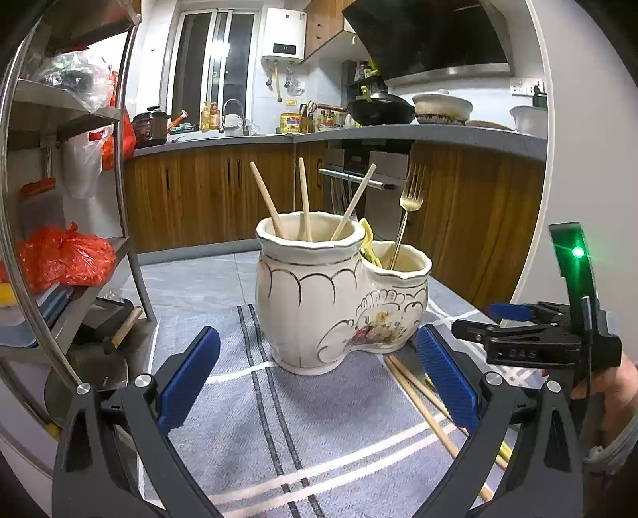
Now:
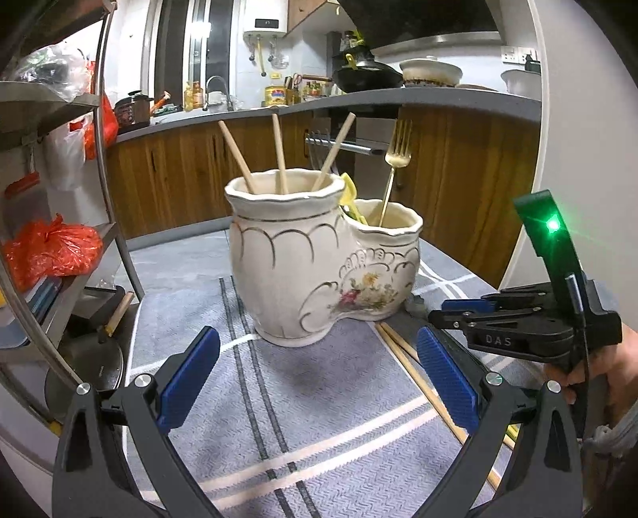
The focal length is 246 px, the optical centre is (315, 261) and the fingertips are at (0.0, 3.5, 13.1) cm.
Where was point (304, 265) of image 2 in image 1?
[326, 305]
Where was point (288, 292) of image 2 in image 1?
[309, 328]
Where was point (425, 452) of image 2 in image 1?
[425, 471]
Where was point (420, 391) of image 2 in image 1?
[423, 418]
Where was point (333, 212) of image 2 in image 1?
[353, 258]
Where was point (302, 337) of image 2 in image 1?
[317, 367]
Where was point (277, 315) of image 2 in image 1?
[297, 347]
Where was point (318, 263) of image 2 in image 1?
[338, 303]
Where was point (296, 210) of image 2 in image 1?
[322, 256]
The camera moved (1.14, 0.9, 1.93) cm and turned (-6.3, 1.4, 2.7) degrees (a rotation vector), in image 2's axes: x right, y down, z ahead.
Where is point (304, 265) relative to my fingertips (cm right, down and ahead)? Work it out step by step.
In image 1: (326, 305)
Lens distortion: small
With the camera's turn undone = (326, 305) rotated by (6.3, -1.4, -2.7) degrees = (321, 277)
Disparity in x = 321 - 304 = 17 px
Pixels from centre = 321 - 315 = 6 px
Depth = (focal length * move right - pixels from centre * move ahead) / disparity = (246 * 1.14 - 6 * 1.93) / 17 = (280.44 - 11.58) / 17 = 268.86 / 17 = 15.8 cm
Right of the camera = (x - centre x) * depth / focal length = (304 - 315) * 15.8 / 246 = -0.7 cm
Down from the camera = (y - centre y) * depth / focal length = (265 - 261) * 15.8 / 246 = 0.3 cm
From the fingertips = (right, down, depth) - fingertips = (-0.7, 0.3, 15.8) - (0.0, 3.5, 13.1) = (-0.7, -3.2, 2.7) cm
Would the fingertips close on that exact spot? no
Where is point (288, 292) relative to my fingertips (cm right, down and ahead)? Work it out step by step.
In image 1: (309, 328)
Lens distortion: small
With the camera's turn undone = (309, 328) rotated by (6.3, -1.4, -2.7) degrees = (306, 300)
Disparity in x = 306 - 288 = 18 px
Pixels from centre = 306 - 315 = -9 px
Depth = (focal length * move right - pixels from centre * move ahead) / disparity = (246 * 1.14 - (-9) * 1.93) / 18 = (280.44 - (-17.37)) / 18 = 297.81 / 18 = 16.5 cm
Right of the camera = (x - centre x) * depth / focal length = (288 - 315) * 16.5 / 246 = -1.8 cm
Down from the camera = (y - centre y) * depth / focal length = (292 - 261) * 16.5 / 246 = 2.1 cm
From the fingertips = (right, down, depth) - fingertips = (-1.8, 2.1, 16.5) - (0.0, 3.5, 13.1) = (-1.8, -1.4, 3.4) cm
Would the fingertips close on that exact spot? no
